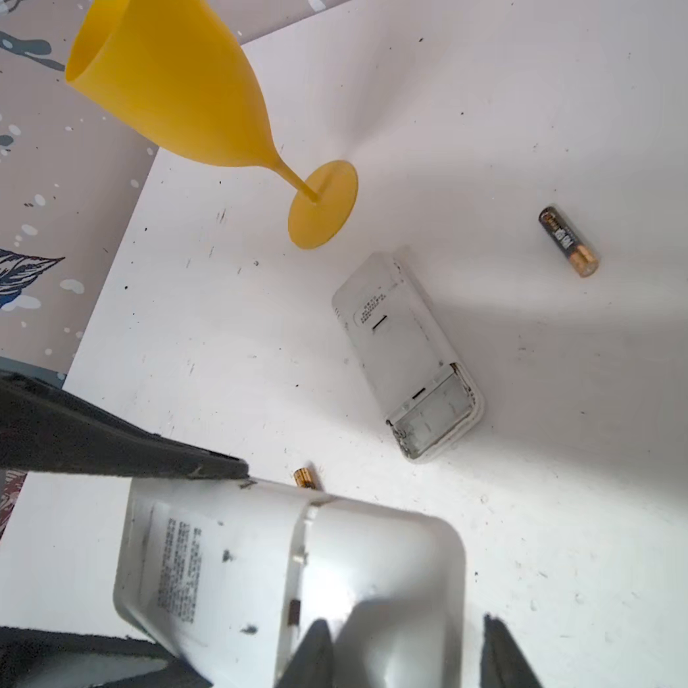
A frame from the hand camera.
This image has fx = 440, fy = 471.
Q: Counting sideways only, which of the battery near (579, 253) or the glossy yellow goblet sits farther from the right side of the frame?
A: the glossy yellow goblet
Q: In the camera image, with column numbers increasing leftward, does the glossy yellow goblet have a larger or smaller column number than the gripper?
A: larger
Q: Turn the image upside down: which of the glossy yellow goblet or the battery near (579, 253) would now appear higher?
A: the battery
Q: If the battery near (579, 253) were moved across to the opposite side of the gripper, which way would it go in the image, right or left?
A: left
